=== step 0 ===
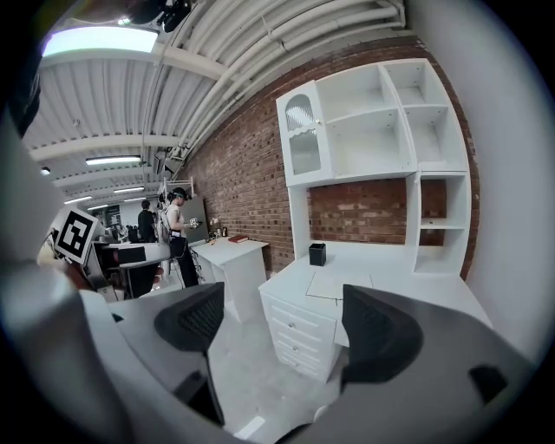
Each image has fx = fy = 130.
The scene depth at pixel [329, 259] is 83.8 cm.
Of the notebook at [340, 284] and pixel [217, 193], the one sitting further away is pixel [217, 193].
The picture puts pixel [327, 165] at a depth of 64.5 cm.
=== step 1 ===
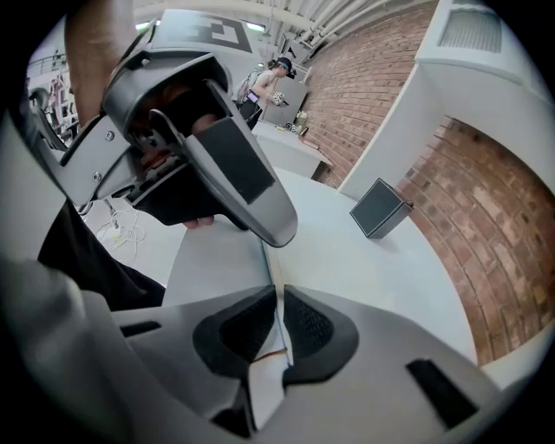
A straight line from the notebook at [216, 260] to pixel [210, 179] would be 9.1 cm long.
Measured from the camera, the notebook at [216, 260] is 12.9 cm away.
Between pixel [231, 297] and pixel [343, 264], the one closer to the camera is pixel [231, 297].
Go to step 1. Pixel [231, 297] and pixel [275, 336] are 6.8 cm apart.
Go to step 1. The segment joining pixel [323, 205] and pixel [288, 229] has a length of 23.0 cm.
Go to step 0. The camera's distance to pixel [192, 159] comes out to 260.4 cm.
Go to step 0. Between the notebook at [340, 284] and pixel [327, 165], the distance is 60.9 cm.
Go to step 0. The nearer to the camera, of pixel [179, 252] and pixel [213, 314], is pixel [213, 314].
